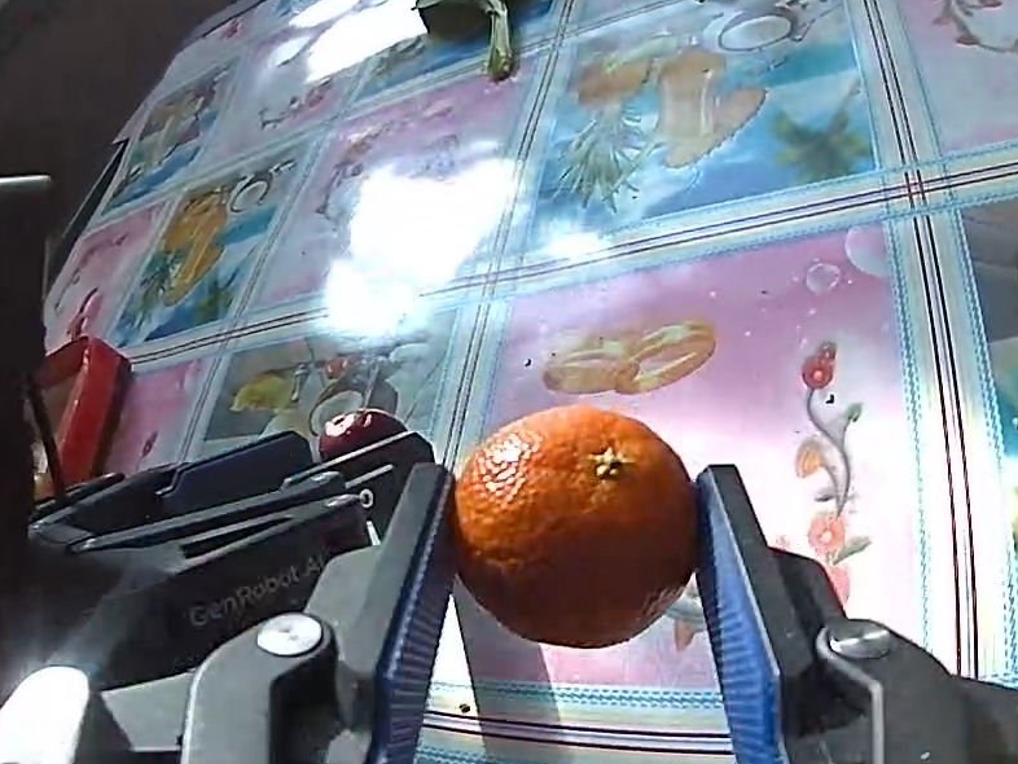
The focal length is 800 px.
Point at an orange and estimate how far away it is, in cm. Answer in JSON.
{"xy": [576, 528], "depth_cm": 11.2}
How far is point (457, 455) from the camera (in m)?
0.238
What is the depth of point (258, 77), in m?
0.538
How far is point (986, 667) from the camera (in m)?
0.135
